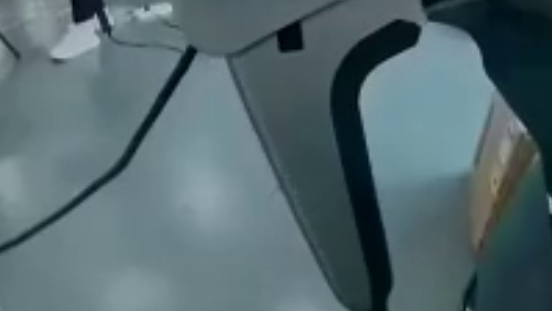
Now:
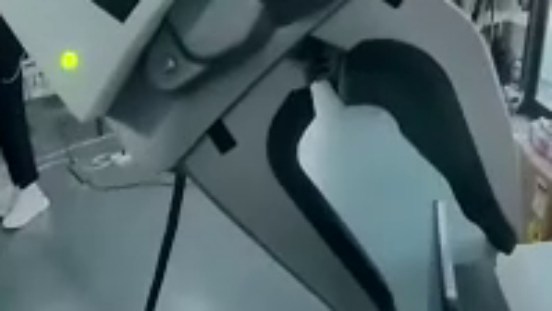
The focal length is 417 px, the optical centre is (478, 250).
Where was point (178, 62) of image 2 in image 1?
moved
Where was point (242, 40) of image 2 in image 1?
moved
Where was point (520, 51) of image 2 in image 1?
out of view
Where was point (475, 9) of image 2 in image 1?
out of view
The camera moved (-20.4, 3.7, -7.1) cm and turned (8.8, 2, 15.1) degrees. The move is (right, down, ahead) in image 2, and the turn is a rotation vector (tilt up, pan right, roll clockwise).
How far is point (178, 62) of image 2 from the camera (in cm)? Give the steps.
Same point in image 1: it moved, so can't triangulate
Estimated depth ≈ 10.2 cm
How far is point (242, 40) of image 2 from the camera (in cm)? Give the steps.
Same point in image 1: it moved, so can't triangulate
Estimated depth ≈ 10.6 cm
